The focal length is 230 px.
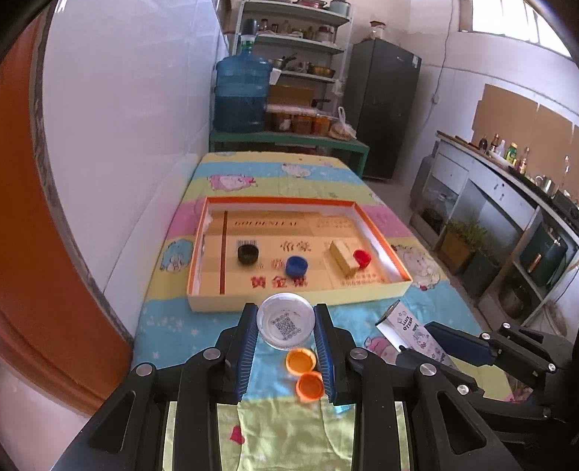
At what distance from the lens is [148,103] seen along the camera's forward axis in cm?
23.4

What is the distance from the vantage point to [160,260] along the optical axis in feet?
1.001

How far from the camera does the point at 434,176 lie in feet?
4.426

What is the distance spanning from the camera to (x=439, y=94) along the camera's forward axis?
1.586m

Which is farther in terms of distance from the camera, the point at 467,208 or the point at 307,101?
the point at 467,208

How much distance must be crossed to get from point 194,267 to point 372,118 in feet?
7.136

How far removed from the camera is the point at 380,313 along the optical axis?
280 millimetres

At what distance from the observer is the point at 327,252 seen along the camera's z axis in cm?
36.6

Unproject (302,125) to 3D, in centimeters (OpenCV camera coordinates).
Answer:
(6.8, -56.7, 108.3)

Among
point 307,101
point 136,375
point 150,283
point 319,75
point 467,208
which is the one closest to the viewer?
point 136,375

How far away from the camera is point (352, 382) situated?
6.6 centimetres

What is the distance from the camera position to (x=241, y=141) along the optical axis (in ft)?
3.456

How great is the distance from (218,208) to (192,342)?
0.265 metres

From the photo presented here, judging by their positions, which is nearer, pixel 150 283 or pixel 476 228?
pixel 150 283

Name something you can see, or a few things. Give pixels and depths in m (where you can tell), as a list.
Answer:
- tray (300, 290)
- block (343, 257): 0.338 m

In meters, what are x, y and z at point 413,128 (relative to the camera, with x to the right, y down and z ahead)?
(1.322, -1.174, 2.018)

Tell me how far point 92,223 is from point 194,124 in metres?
0.553

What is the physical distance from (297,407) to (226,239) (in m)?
0.259
